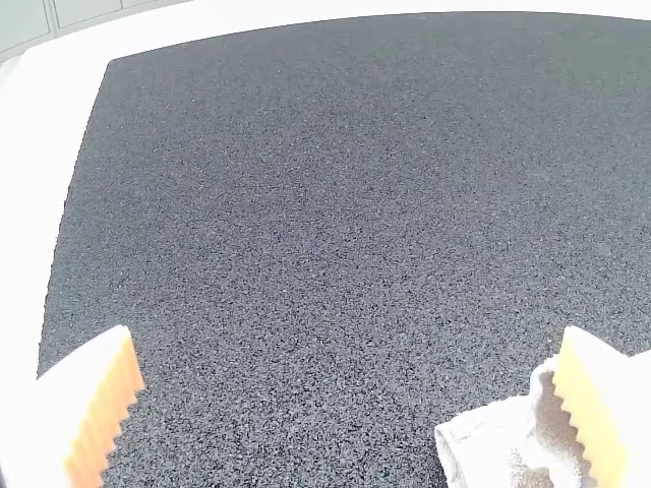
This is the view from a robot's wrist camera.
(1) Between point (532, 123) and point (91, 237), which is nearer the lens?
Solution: Point (91, 237).
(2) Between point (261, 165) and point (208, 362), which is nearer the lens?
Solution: Point (208, 362).
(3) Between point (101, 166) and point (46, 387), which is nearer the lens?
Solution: Point (46, 387).
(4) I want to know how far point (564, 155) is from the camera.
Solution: About 18.2 in.
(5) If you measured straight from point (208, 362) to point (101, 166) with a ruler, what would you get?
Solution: About 10.1 in.
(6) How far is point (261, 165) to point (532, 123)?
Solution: About 10.1 in.
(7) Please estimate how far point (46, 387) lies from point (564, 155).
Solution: About 18.1 in.
